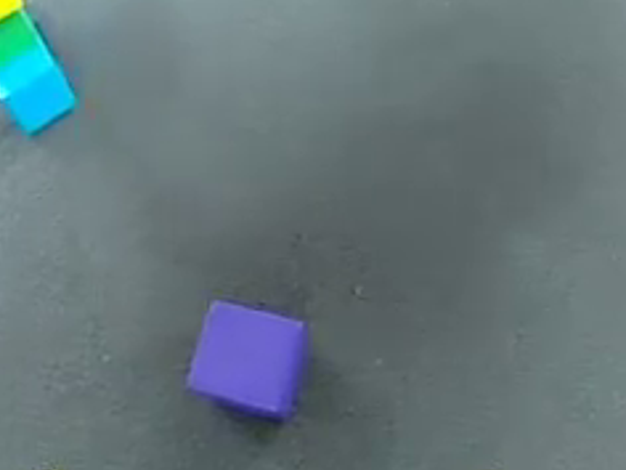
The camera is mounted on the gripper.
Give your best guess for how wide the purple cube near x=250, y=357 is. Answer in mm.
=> 34
